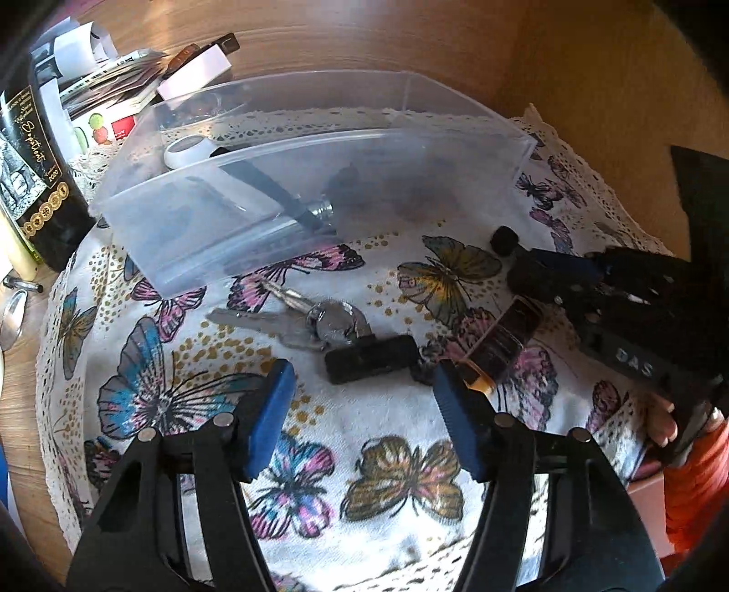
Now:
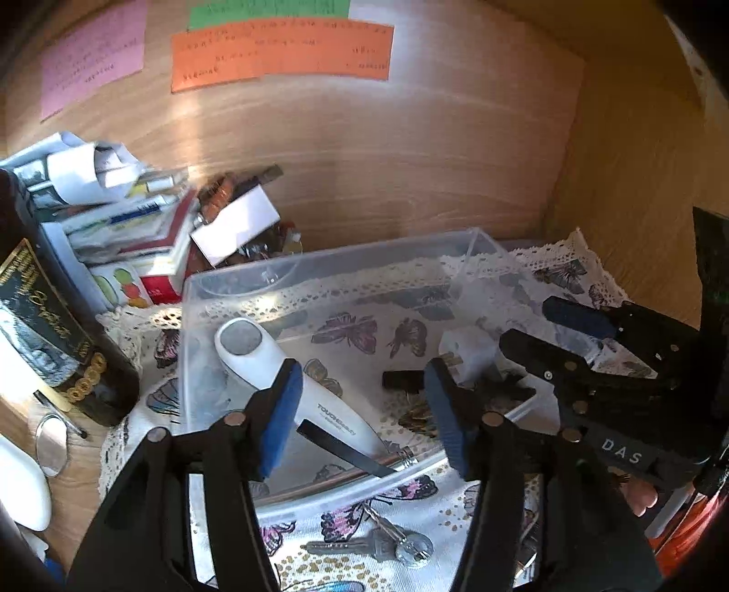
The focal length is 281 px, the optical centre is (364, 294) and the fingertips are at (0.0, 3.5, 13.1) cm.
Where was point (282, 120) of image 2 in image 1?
[243, 8]
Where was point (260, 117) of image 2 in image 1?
[224, 8]
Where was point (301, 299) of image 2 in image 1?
[247, 132]
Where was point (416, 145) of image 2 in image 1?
[367, 20]
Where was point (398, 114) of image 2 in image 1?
out of view
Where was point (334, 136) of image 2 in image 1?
[287, 18]
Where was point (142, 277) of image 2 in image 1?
[112, 122]
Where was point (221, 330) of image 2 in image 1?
[170, 145]
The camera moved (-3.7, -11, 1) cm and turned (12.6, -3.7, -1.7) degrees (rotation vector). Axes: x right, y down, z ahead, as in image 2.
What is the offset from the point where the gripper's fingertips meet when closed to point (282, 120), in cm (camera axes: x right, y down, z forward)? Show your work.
Same point in image 1: (243, 8)
Lens distortion: too large to triangulate
Estimated depth ~ 21.6 cm
Right of the camera ~ -7.6 cm
Down from the camera ~ -16.2 cm
Offset = (right, down, depth) - fingertips = (-7.6, -16.2, 21.6) - (0.0, 3.5, 13.1) = (-7.6, -19.7, 8.5) cm
Between the fingers? no
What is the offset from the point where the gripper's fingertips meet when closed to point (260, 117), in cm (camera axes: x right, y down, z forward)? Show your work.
Same point in image 1: (224, 8)
Lens distortion: too large to triangulate
Estimated depth ~ 20.6 cm
Right of the camera ~ -9.5 cm
Down from the camera ~ -16.2 cm
Offset = (right, down, depth) - fingertips = (-9.5, -16.2, 20.6) - (0.0, 3.5, 13.1) = (-9.5, -19.7, 7.5) cm
Between the fingers? no
